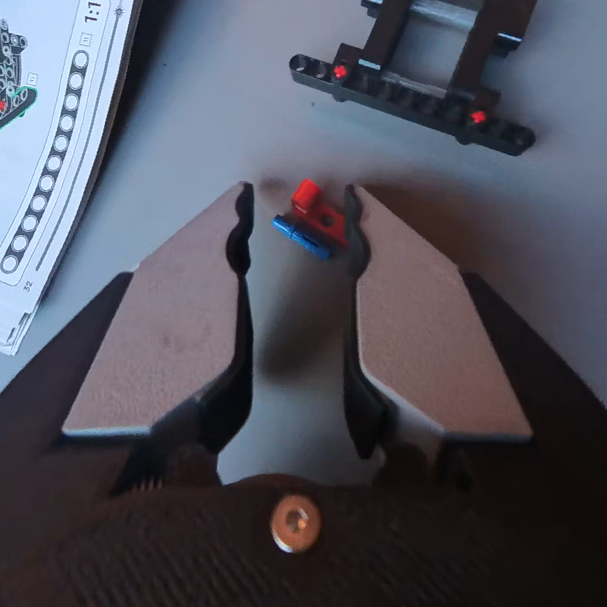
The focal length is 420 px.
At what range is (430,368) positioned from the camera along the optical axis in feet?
0.25

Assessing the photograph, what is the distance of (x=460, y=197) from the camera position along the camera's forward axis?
14.7 cm

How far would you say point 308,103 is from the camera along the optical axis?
15.3 centimetres

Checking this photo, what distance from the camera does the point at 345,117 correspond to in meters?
0.15

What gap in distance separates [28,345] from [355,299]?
13.0 cm

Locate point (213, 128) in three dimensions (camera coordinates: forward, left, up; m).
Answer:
(0.156, 0.036, 0.070)

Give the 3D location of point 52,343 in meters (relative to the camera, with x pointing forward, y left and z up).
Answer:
(0.079, 0.046, -0.006)

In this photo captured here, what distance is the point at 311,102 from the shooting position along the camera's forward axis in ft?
0.50

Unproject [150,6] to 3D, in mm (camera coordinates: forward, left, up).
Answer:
(161, 66, 129)

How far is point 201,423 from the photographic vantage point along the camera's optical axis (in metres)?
0.07

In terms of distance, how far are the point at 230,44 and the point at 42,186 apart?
93mm

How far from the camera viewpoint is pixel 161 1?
16.1 cm

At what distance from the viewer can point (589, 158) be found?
0.473 ft

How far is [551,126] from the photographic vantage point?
0.15 metres
